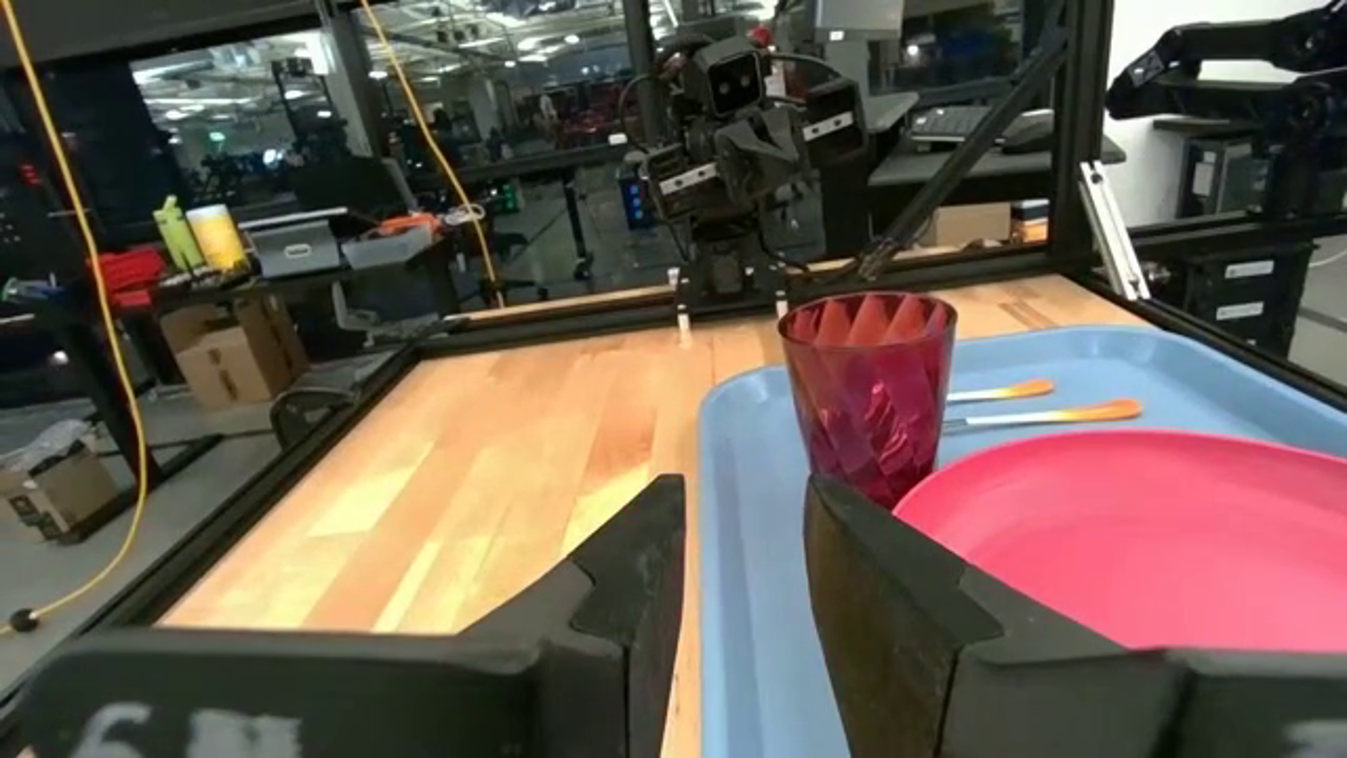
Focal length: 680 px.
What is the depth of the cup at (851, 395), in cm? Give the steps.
Actual span ≈ 7.9 cm
Opposite edges: (794, 390), (945, 405)
Span in pixels = √((945 − 794)² + (405 − 390)²) = 152 px
Depth = focal length × actual span / span in pixels = 680 × 7.9 / 152 = 35.3 cm
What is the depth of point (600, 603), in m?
0.064
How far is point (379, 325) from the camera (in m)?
3.053
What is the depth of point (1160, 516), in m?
0.354
